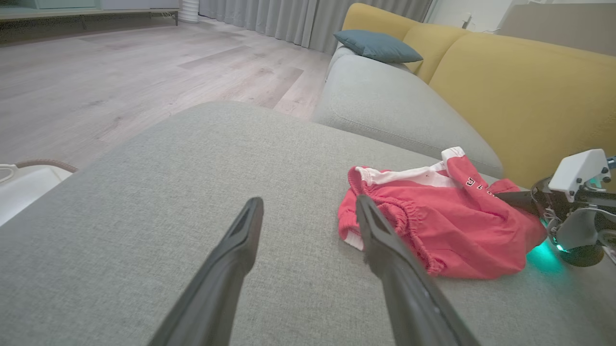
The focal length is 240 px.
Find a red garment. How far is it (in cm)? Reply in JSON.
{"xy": [448, 226], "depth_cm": 22.0}
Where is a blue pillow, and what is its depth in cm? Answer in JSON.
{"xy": [375, 46], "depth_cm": 148.9}
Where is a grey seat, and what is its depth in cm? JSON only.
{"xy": [108, 244], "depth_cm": 18.1}
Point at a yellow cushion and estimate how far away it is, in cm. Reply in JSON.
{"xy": [527, 88], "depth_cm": 70.4}
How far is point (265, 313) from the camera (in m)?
0.169
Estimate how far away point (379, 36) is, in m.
1.645
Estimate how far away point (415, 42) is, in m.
1.950
